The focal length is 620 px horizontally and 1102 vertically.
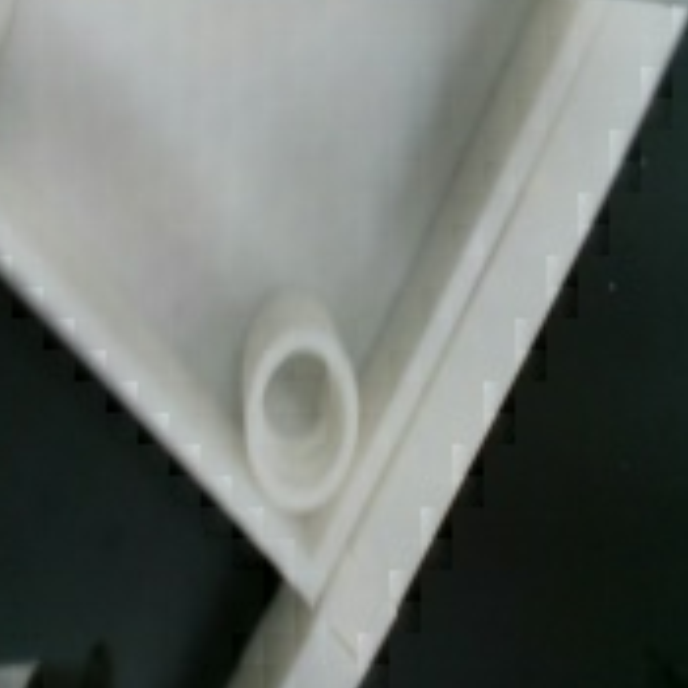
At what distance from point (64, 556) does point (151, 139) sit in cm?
8.2

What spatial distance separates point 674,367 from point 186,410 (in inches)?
7.00

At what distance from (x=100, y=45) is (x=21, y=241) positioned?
3.8cm

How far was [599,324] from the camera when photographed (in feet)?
0.73

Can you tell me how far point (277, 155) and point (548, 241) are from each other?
3.19 inches

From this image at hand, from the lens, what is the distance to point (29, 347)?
0.18 m

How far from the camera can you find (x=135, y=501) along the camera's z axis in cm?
20.1

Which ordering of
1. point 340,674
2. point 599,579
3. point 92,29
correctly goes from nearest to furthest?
point 92,29 → point 340,674 → point 599,579

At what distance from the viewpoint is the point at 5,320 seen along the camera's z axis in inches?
7.18

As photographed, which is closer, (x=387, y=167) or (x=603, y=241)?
(x=387, y=167)

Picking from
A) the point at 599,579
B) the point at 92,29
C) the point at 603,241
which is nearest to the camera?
the point at 92,29

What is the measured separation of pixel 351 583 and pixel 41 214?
0.356 ft

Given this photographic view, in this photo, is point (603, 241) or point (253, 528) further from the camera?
point (603, 241)

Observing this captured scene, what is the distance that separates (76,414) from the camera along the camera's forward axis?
192 mm

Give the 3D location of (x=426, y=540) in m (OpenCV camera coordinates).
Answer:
(0.026, 0.034, 0.191)

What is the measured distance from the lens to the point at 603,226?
0.22 metres

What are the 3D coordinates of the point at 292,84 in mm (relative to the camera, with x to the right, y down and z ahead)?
(-15, -43, 184)

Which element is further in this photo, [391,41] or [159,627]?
[159,627]

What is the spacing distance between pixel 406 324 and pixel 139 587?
0.10m

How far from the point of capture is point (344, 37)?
0.18 m

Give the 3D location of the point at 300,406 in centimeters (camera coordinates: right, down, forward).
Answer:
(-1.4, 1.1, 19.8)

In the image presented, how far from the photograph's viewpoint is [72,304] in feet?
0.51

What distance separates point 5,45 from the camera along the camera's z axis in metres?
0.17
